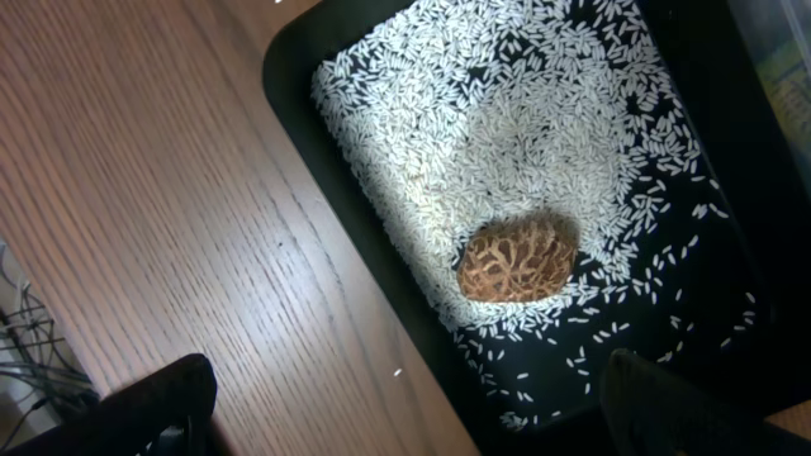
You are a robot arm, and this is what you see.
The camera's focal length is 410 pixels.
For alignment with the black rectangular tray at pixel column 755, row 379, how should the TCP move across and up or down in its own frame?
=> 19.1 cm to the right, then 10.0 cm down
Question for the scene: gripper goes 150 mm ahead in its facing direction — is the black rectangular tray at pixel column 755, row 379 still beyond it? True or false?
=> false
